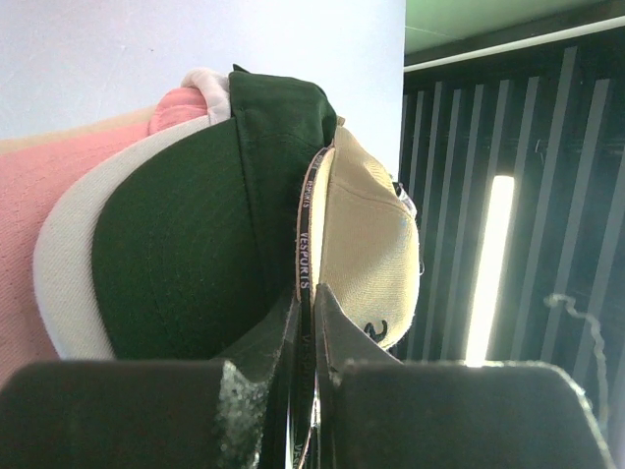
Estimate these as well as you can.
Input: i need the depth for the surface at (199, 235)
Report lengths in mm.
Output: 142
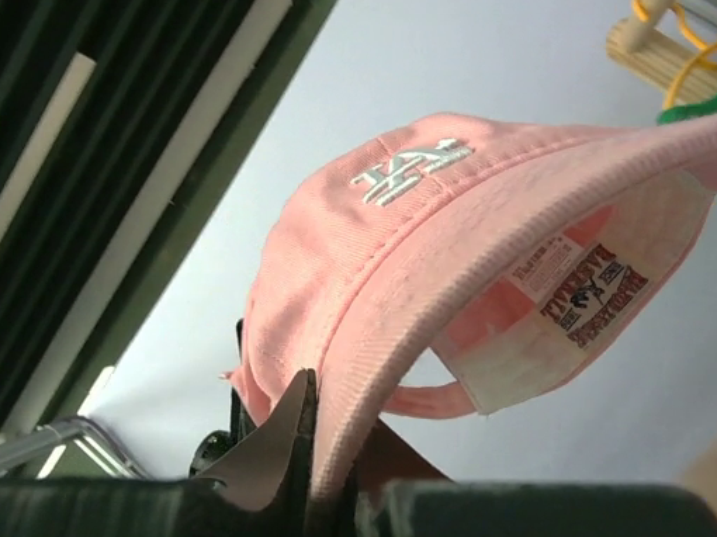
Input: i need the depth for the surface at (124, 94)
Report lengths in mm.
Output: 2094
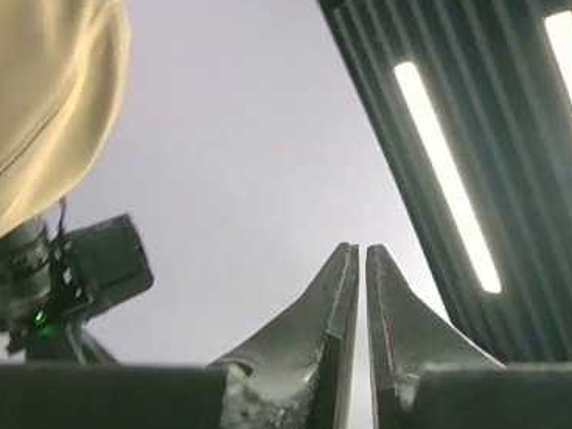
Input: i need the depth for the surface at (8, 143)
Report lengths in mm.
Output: 247
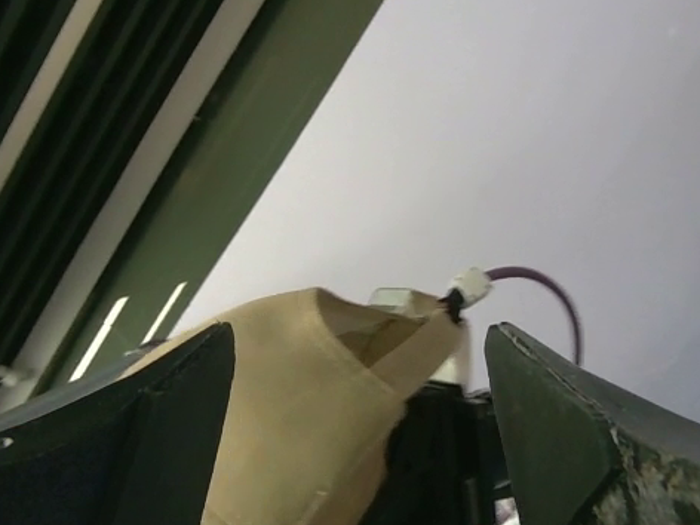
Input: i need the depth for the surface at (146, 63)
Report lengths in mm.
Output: 2297
